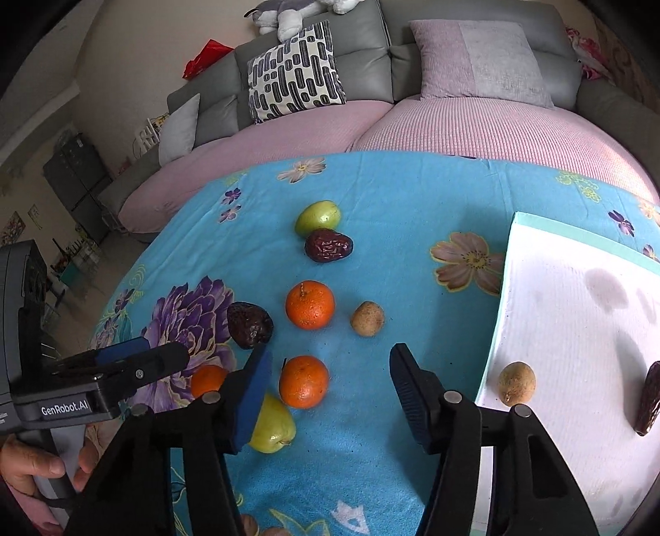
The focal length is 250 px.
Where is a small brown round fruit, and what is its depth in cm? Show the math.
Location: (367, 320)
Endpoints: (355, 331), (380, 307)
Apparent span = √((380 - 355)² + (331 - 307)²) = 35 px
Actual span ≈ 2.4 cm
Distance = focal length × actual span / apparent span = 250 × 2.4 / 35 = 17.1 cm
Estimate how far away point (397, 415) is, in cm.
13.9
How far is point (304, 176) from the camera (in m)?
0.376
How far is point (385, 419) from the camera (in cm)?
13.9
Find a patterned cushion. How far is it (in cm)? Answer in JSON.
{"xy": [294, 77], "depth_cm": 65.6}
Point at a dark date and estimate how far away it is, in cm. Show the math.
Location: (326, 244)
Endpoints: (305, 245), (352, 245)
Apparent span = 352 - 305 = 47 px
Actual span ≈ 4.5 cm
Distance = focal length × actual span / apparent span = 250 × 4.5 / 47 = 23.9 cm
